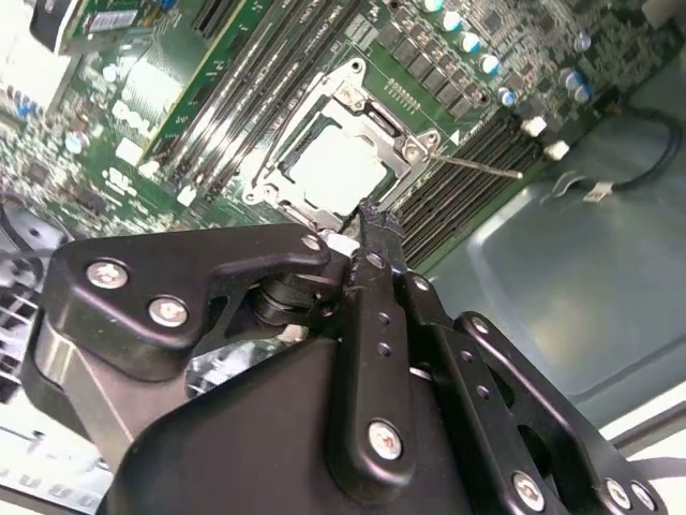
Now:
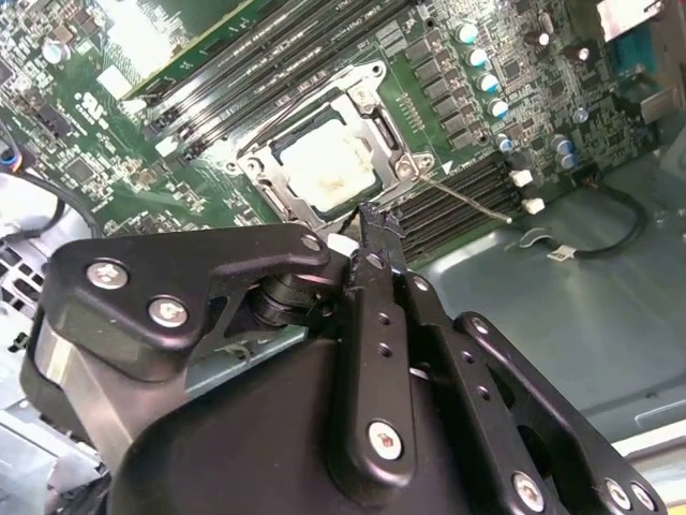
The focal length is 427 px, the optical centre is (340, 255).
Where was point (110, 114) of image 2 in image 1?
[135, 181]
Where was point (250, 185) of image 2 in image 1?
[272, 209]
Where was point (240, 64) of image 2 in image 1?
[230, 102]
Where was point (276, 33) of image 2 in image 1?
[252, 64]
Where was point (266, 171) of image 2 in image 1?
[282, 192]
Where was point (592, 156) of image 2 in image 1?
[609, 80]
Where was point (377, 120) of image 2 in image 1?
[371, 114]
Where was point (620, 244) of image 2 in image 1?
[657, 165]
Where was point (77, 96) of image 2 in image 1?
[104, 173]
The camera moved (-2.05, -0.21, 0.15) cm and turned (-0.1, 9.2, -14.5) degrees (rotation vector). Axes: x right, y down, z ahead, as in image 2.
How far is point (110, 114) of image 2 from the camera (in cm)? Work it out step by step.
In image 1: (135, 181)
Lens distortion: small
Without the rotation = (135, 181) rotated by (0.1, -9.2, 14.5) degrees = (72, 111)
Shift in x = 72 − 110 = -38 px
Pixels from centre = 72 − 340 = -268 px
Depth = (focal length × move right − pixels from centre × move ahead) / shift = (427 × (-2.05) − (-268) × 0.15) / (-38) = (-875.35 − (-40.2)) / (-38) = -835.15 / (-38) = 22.0 cm
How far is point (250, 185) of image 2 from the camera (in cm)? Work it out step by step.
In image 1: (272, 209)
Lens distortion: small
Without the rotation = (272, 209) rotated by (0.1, -9.2, 14.5) degrees = (215, 182)
Shift in x = 215 − 250 = -35 px
Pixels from centre = 215 − 340 = -125 px
Depth = (focal length × move right − pixels from centre × move ahead) / shift = (427 × (-2.05) − (-125) × 0.15) / (-35) = (-875.35 − (-18.75)) / (-35) = -856.6 / (-35) = 24.5 cm
